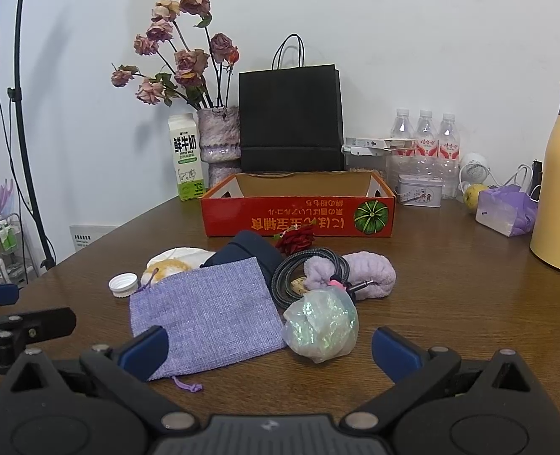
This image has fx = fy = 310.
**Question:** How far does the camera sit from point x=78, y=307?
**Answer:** 34.9 cm

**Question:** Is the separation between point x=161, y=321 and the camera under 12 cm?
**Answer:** no

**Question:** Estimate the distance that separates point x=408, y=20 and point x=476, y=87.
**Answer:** 24.9 cm

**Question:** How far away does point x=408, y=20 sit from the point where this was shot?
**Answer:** 64.1 cm

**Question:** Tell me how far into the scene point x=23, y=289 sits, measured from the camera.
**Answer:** 39.6 cm

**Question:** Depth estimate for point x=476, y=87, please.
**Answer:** 64.9 cm

